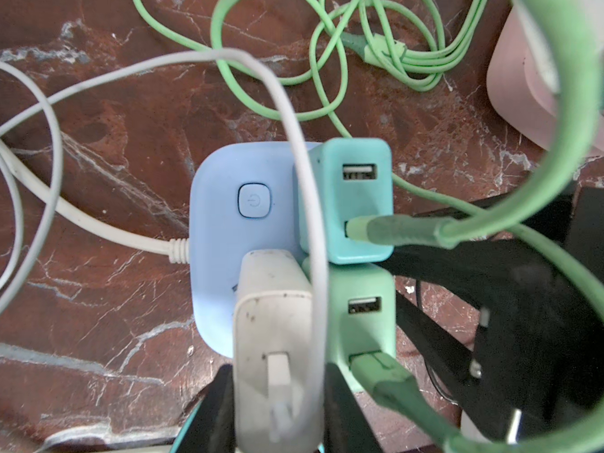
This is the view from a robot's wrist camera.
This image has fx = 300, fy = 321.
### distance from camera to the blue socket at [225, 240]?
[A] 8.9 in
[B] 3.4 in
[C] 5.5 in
[C] 5.5 in

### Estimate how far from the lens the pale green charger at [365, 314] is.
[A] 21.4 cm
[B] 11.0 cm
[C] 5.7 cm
[B] 11.0 cm

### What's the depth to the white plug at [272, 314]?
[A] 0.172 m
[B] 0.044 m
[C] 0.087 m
[C] 0.087 m

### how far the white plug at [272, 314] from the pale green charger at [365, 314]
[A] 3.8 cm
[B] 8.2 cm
[A] 3.8 cm

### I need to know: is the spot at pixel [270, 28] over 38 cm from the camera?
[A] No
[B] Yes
[A] No

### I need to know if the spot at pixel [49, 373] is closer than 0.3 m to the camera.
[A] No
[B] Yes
[B] Yes

